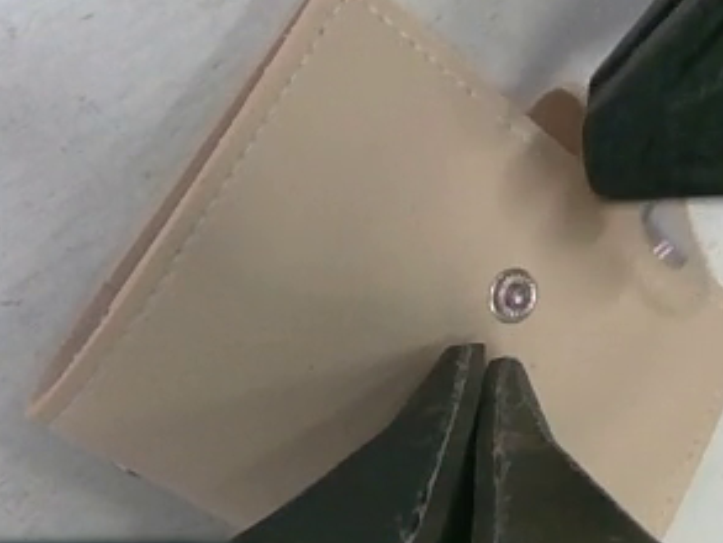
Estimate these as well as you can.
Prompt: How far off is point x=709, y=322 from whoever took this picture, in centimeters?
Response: 17.2cm

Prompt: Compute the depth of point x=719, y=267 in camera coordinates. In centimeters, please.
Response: 19.1cm

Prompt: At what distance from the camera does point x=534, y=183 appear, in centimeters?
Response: 15.3cm

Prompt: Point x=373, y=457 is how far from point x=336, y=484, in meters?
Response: 0.008m

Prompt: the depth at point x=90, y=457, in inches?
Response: 5.8in

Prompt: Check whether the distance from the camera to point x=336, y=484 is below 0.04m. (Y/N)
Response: N

